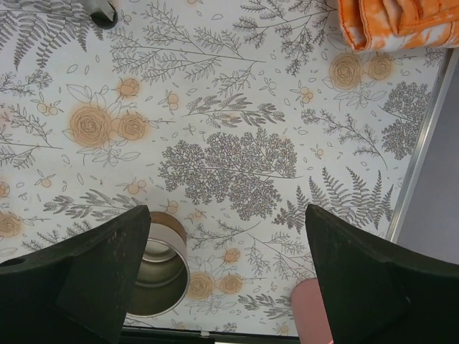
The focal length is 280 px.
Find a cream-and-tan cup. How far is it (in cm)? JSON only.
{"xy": [163, 277], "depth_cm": 28.8}
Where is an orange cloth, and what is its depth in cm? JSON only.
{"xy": [388, 25], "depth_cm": 24.4}
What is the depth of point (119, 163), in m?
0.300
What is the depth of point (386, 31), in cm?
24.4
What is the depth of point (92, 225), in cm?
31.1
